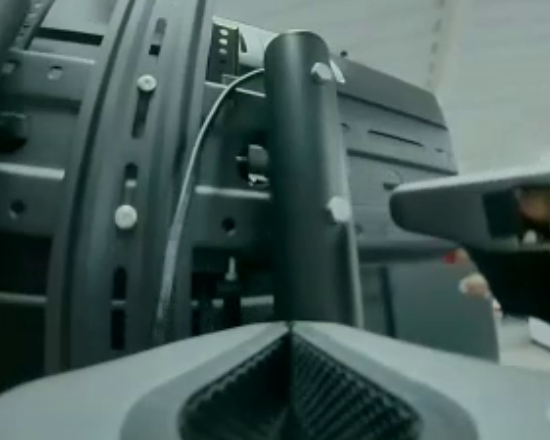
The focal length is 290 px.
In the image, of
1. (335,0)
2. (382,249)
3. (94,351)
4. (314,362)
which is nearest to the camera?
(314,362)

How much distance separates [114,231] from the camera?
15.0 centimetres

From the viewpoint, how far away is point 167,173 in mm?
167

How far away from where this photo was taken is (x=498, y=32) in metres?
1.521

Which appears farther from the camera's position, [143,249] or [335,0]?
[335,0]

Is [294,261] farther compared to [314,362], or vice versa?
[294,261]

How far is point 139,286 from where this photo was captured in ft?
0.495

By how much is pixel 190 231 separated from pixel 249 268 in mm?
50

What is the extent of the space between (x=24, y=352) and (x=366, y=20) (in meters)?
2.172

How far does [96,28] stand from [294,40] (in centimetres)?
25.0

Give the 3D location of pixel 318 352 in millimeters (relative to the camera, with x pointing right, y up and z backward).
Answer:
(13, -43, -91)

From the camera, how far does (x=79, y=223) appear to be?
142 mm

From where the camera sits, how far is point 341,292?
14.8 centimetres

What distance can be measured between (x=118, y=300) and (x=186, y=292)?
3.7 cm

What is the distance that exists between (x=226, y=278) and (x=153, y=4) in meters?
0.211

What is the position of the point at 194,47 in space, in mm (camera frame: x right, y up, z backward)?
(-60, 125, -190)

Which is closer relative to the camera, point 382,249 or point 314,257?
point 314,257

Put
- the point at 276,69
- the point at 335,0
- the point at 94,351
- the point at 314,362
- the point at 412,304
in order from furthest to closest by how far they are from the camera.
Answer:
the point at 335,0 → the point at 412,304 → the point at 276,69 → the point at 94,351 → the point at 314,362

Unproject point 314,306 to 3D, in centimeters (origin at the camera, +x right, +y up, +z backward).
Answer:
(1.9, -4.3, -14.6)

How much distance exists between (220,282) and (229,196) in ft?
0.183

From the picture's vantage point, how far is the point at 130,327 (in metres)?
0.145

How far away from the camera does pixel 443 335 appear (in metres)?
0.362

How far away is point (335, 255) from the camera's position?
15.2 cm
